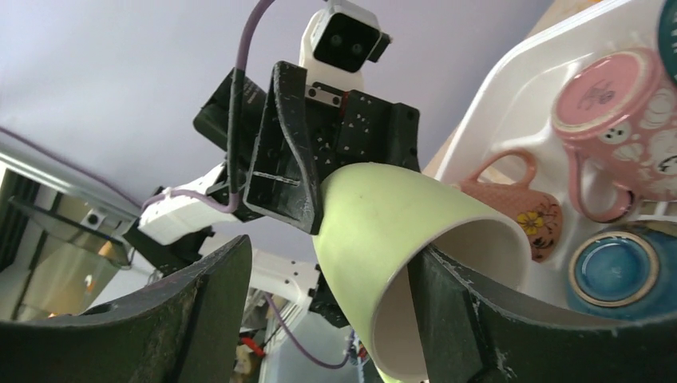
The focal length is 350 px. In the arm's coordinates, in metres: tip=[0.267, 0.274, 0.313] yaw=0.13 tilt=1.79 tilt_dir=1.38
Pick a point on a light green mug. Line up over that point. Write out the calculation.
Light green mug: pixel (393, 211)
Spot straight below the gripper: (337, 245)
Error right in the picture ≈ 0.030 m
Error up in the picture ≈ -0.005 m, after correcting for the viewing angle (in raw pixels, the point is above the landing spot)
Picture right, in the arm's axes = (cos(yaw), sin(yaw)) = (cos(0.13), sin(0.13)) = (0.992, 0.130)
Picture up, in the arm's axes = (-sin(yaw), cos(yaw)) = (-0.130, 0.992)
Move = error right × picture right + error up × picture up = 0.030 × (0.992, 0.130) + (-0.005) × (-0.130, 0.992) = (0.030, -0.001) m
Target = tip + move = (0.267, 0.274) + (0.030, -0.001) = (0.297, 0.273) m
Distance to move = √(0.030² + (-0.001)²) = 0.030 m
Lined up before moving (within 0.02 m)? 0.030 ≥ 0.02, so no
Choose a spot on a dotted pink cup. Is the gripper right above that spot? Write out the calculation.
Dotted pink cup: pixel (614, 121)
Spot straight below the gripper: (337, 245)
Error right in the picture ≈ 0.136 m
Error up in the picture ≈ 0.129 m
Picture right, in the arm's axes = (cos(yaw), sin(yaw)) = (cos(0.13), sin(0.13)) = (0.992, 0.130)
Picture up, in the arm's axes = (-sin(yaw), cos(yaw)) = (-0.130, 0.992)
Move = error right × picture right + error up × picture up = 0.136 × (0.992, 0.130) + 0.129 × (-0.130, 0.992) = (0.118, 0.146) m
Target = tip + move = (0.267, 0.274) + (0.118, 0.146) = (0.385, 0.420) m
Distance to move = √(0.118² + 0.146²) = 0.188 m
Lined up (within 0.02 m)? 0.188 ≥ 0.02, so no
